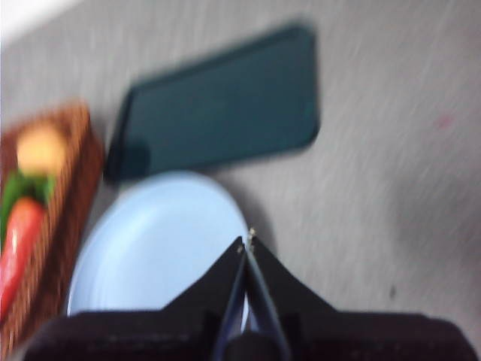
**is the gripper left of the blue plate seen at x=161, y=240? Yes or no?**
No.

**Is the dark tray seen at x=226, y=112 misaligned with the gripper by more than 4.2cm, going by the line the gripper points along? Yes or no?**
No.

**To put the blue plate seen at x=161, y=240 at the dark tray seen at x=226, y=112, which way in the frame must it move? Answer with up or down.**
Up.

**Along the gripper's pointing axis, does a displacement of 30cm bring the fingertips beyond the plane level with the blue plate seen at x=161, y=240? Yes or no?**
Yes.

